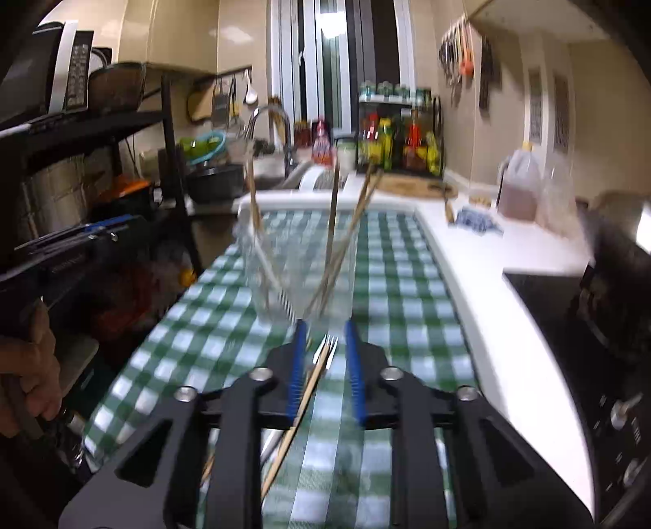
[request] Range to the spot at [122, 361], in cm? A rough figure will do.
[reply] Around 56 cm
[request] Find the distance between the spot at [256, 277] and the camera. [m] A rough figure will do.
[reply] Around 0.33 m
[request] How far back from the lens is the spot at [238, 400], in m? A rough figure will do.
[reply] Around 0.06 m
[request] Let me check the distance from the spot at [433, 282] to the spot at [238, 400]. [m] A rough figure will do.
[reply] Around 0.44 m
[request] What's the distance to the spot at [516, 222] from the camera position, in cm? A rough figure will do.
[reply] Around 59 cm
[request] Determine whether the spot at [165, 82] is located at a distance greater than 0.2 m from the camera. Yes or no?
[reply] Yes
